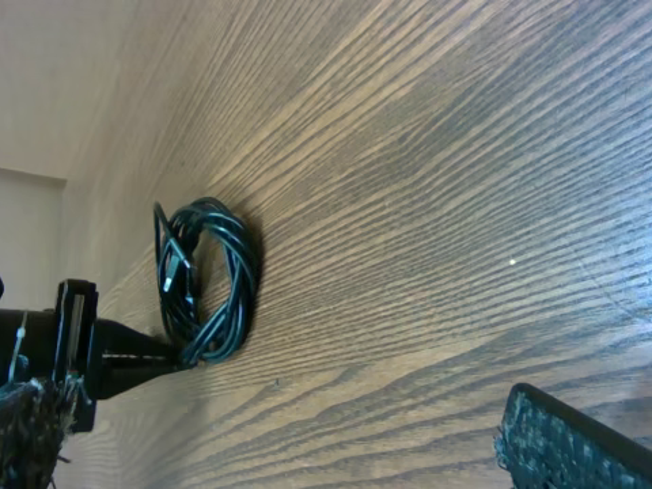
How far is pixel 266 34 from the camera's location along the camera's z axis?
30.0 cm

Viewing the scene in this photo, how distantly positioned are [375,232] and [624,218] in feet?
0.316

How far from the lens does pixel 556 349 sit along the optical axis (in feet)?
0.464

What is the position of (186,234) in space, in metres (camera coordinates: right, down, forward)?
(-0.105, -0.008, 0.326)

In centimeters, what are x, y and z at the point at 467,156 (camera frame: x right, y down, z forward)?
(5.3, -3.3, 17.1)

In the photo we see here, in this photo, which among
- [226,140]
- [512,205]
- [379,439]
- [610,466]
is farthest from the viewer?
[226,140]

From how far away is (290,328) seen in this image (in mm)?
249

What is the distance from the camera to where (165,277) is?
0.339m

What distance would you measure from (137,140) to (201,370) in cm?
33.0

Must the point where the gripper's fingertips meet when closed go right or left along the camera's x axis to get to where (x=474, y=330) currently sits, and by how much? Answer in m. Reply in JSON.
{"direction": "right", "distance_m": 0.061}

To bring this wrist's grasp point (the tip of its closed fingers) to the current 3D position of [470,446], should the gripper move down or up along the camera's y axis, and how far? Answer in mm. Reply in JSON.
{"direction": "down", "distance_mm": 37}

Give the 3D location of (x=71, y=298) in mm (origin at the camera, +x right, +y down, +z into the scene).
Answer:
(-166, 35, 274)

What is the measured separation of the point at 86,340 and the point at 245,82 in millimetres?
211

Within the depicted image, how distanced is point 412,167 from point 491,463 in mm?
116

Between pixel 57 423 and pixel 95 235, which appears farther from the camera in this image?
pixel 95 235

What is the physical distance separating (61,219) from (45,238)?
64mm

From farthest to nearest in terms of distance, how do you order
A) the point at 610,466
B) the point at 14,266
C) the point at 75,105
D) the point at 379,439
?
the point at 14,266, the point at 75,105, the point at 379,439, the point at 610,466

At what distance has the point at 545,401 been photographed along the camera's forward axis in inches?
3.39

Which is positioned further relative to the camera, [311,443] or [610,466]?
[311,443]

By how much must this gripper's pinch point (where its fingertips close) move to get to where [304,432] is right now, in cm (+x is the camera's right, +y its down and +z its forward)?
(-0.4, 6.4, 13.6)

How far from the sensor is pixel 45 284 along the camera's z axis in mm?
944

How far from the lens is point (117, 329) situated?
288mm

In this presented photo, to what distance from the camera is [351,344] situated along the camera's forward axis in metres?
0.210

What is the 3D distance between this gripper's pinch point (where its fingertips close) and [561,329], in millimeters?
92

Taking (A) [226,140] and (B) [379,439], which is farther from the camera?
(A) [226,140]

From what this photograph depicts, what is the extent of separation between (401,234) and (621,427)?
0.324ft

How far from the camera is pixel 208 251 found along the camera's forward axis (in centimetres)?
34.0
